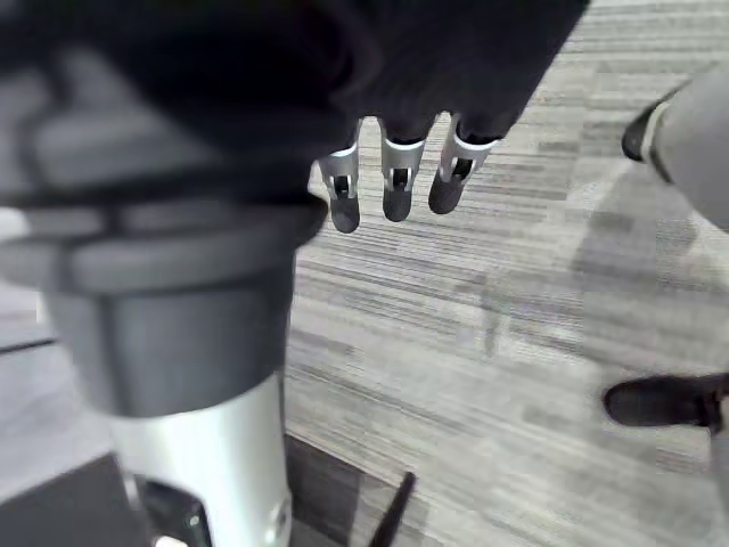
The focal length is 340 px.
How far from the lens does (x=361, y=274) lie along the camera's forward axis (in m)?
0.69

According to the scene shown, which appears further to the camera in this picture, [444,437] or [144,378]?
[444,437]

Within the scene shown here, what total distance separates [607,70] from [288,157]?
0.65m

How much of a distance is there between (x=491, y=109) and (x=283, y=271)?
0.226ft

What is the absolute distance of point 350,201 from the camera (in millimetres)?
163

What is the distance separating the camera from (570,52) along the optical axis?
51.0cm

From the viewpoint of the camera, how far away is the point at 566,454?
0.56 m

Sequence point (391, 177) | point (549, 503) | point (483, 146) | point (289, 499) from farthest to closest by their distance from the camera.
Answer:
point (549, 503), point (391, 177), point (483, 146), point (289, 499)

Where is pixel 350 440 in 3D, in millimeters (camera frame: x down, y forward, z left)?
(328, 735, 11)

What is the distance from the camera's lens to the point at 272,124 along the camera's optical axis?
0.169ft

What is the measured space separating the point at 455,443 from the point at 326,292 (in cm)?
38.4

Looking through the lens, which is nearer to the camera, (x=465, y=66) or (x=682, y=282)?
(x=465, y=66)

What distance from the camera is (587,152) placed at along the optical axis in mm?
516

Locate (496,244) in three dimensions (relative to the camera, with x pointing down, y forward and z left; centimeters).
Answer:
(-7.2, 58.0, -23.8)

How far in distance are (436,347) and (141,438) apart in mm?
612

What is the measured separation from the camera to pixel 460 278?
1.996 feet

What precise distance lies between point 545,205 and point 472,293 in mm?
180

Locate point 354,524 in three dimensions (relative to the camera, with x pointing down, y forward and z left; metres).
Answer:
(0.517, 0.747, 0.001)

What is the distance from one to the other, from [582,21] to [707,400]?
0.56 m

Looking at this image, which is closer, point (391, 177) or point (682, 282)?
point (391, 177)

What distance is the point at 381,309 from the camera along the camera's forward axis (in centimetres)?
67.8

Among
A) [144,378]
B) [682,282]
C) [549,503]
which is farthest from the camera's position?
[549,503]

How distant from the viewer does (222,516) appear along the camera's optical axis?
2.60 inches
